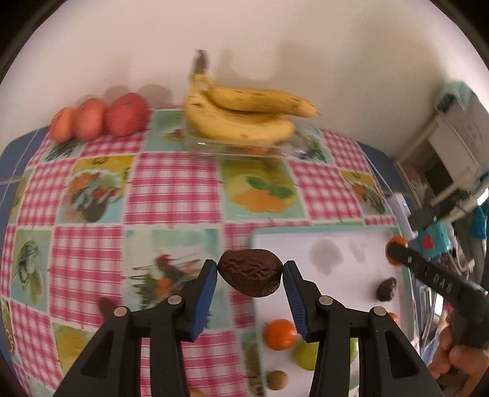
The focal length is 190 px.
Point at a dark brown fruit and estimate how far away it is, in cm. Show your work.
Pixel: (253, 272)
Endpoints: (250, 249), (250, 296)
Size in pixels = 296 − 249 = 47 px
Real size ≈ 3.1 cm
Depth = focal length × real size ÷ size in pixels = 190 × 3.1 ÷ 47 = 12.5 cm
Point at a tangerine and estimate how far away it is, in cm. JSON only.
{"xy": [279, 333], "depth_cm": 15.6}
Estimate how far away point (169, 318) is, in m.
0.063
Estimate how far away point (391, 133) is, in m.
0.418
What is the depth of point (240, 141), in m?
0.225
